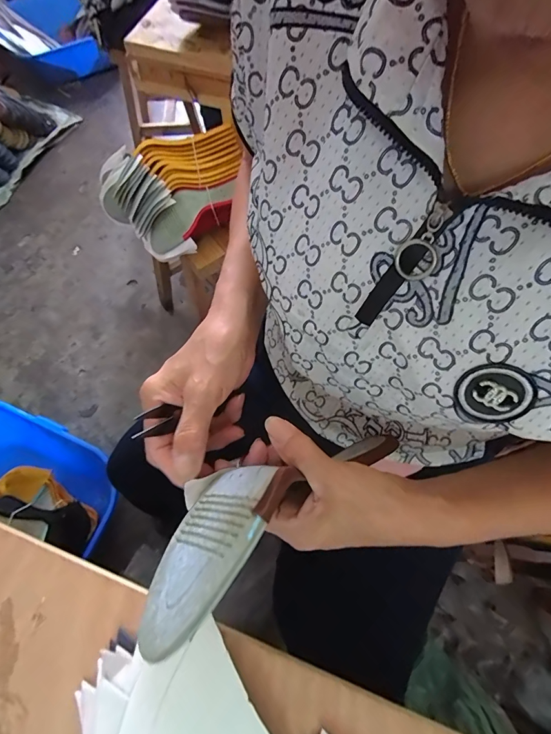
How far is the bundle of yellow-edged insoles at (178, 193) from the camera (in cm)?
70.8
